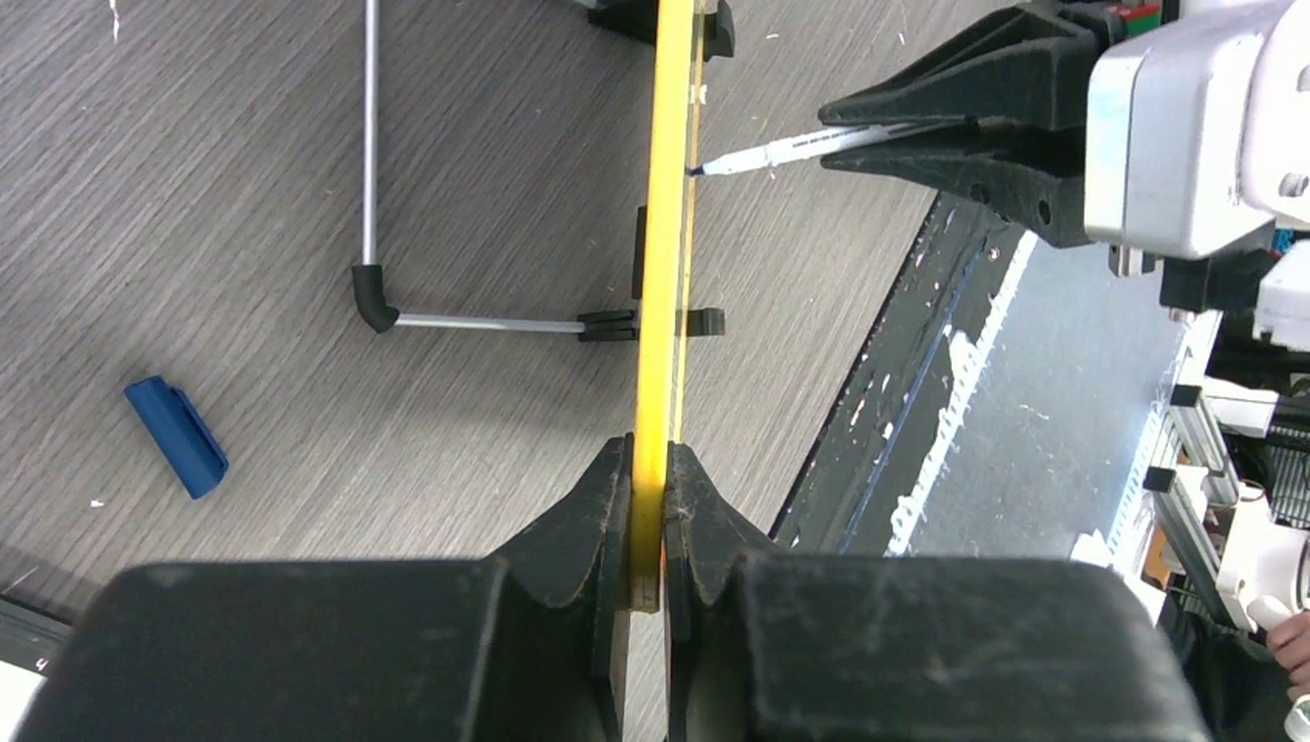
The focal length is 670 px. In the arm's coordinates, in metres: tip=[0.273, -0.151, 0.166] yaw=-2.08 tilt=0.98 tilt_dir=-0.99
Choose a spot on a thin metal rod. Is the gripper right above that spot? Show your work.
Thin metal rod: pixel (411, 320)
Where the gripper would land: (435, 405)
Gap right in the image ≈ -0.010 m
Gap up in the image ≈ 0.034 m
Image right, in the arm's axes = (cos(yaw), sin(yaw)) = (cos(-2.08), sin(-2.08)) = (-0.487, -0.873)
Image up, in the arm's axes = (-sin(yaw), cos(yaw)) = (0.873, -0.487)
Move = gap right × image right + gap up × image up = -0.010 × (-0.487, -0.873) + 0.034 × (0.873, -0.487) = (0.035, -0.008) m
Target = tip + move = (0.273, -0.151) + (0.035, -0.008) = (0.308, -0.159) m
Distance to move = √(0.035² + (-0.008)²) = 0.036 m
Lined up (within 0.02 m)? 0.036 ≥ 0.02, so no
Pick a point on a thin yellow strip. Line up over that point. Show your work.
Thin yellow strip: pixel (666, 189)
Where the gripper would land: (435, 405)
Gap right in the image ≈ -0.011 m, after correcting for the viewing angle (in raw pixels, the point is right of the landing spot)
Gap up in the image ≈ 0.052 m
Image right, in the arm's axes = (cos(yaw), sin(yaw)) = (cos(-2.08), sin(-2.08)) = (-0.487, -0.873)
Image up, in the arm's axes = (-sin(yaw), cos(yaw)) = (0.873, -0.487)
Move = gap right × image right + gap up × image up = -0.011 × (-0.487, -0.873) + 0.052 × (0.873, -0.487) = (0.051, -0.016) m
Target = tip + move = (0.273, -0.151) + (0.051, -0.016) = (0.324, -0.167) m
Distance to move = √(0.051² + (-0.016)²) = 0.053 m
Lined up before the move (within 0.02 m)? 0.053 ≥ 0.02, so no
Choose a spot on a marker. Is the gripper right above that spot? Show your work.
Marker: pixel (830, 139)
Where the gripper would land: (435, 405)
Gap right in the image ≈ 0.130 m
Gap up in the image ≈ 0.107 m
Image right, in the arm's axes = (cos(yaw), sin(yaw)) = (cos(-2.08), sin(-2.08)) = (-0.487, -0.873)
Image up, in the arm's axes = (-sin(yaw), cos(yaw)) = (0.873, -0.487)
Move = gap right × image right + gap up × image up = 0.130 × (-0.487, -0.873) + 0.107 × (0.873, -0.487) = (0.030, -0.166) m
Target = tip + move = (0.273, -0.151) + (0.030, -0.166) = (0.303, -0.317) m
Distance to move = √(0.030² + (-0.166)²) = 0.169 m
Lined up (within 0.02 m)? 0.169 ≥ 0.02, so no
